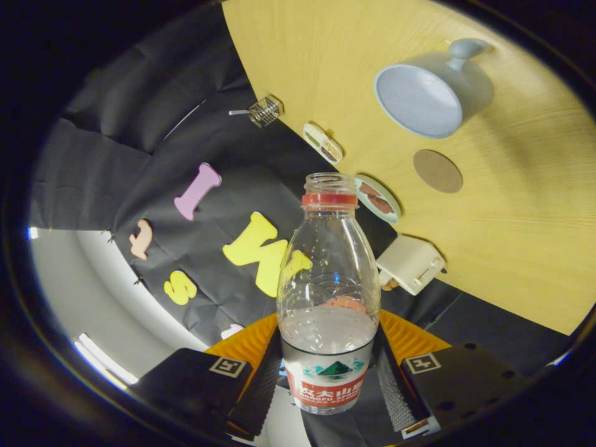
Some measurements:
- How far off is the surface at (403,221) from whoever took this picture? (in m) Answer in JSON.
- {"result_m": 0.575}
- Give the depth of the round brown coaster @ (437,171) relative to the camera. (in m) Answer in JSON.
- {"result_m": 0.264}
- Depth of the smaller dish @ (323,143) from the viewer? (in m) Answer in JSON.
- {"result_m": 0.514}
- depth from camera for the surface at (464,288)
(in m) Answer in JSON.
- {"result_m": 0.531}
- For this image, determine the depth of the surface at (331,193). (in m) Answer in JSON.
- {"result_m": 0.095}
- How far would I have to move to get from the surface at (442,343) to the round brown coaster @ (437,171) in a straight line? (in m) Answer in JSON.
- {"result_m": 0.311}
- What is the distance between the camera and the surface at (427,213)? (in m) Answer in JSON.
- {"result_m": 0.403}
- Give the 3D distance separating the smaller dish @ (323,143) and the surface at (331,193). (in m) Answer in JSON.
- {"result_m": 0.485}
